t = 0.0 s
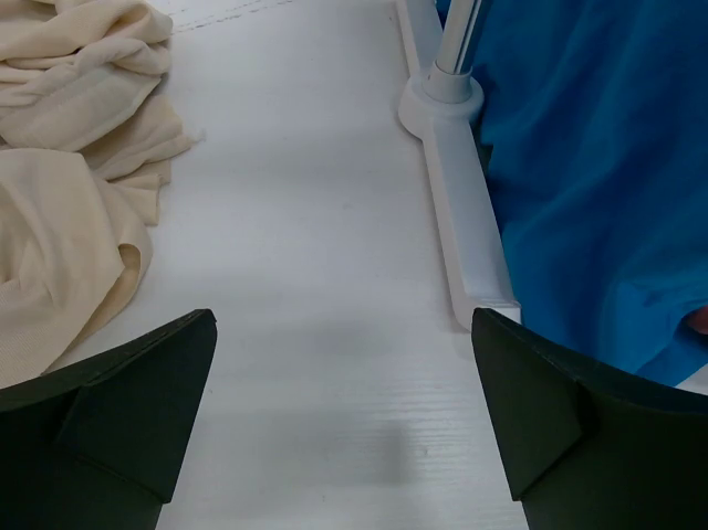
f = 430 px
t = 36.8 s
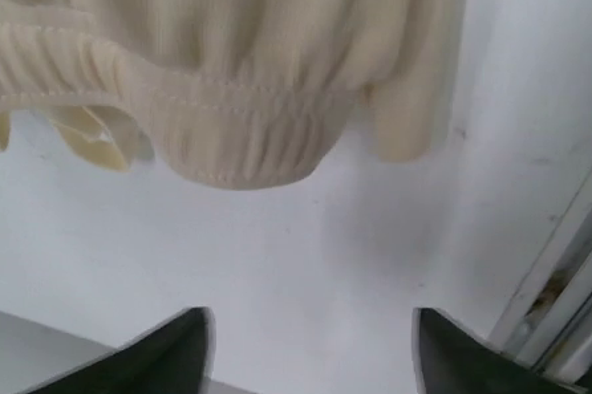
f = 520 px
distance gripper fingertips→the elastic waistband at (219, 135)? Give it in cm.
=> 6
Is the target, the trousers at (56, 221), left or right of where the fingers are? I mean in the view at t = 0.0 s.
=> left
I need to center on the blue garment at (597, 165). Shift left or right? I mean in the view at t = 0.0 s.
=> right
